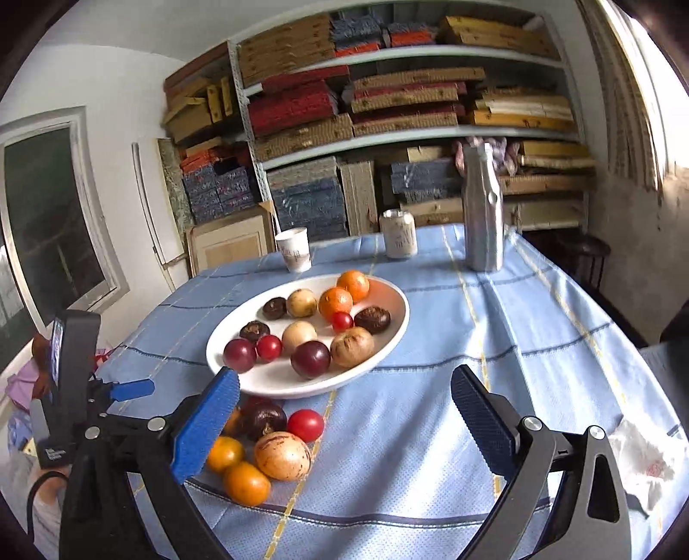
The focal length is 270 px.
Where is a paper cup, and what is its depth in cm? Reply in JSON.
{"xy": [293, 241], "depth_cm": 54.5}
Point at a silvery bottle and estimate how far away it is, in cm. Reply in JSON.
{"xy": [482, 195], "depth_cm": 35.6}
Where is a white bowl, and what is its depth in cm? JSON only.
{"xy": [274, 380], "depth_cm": 26.8}
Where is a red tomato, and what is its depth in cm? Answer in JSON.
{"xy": [307, 424], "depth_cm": 19.9}
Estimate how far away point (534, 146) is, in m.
0.942
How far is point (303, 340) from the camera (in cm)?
29.4
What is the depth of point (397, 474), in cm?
16.4
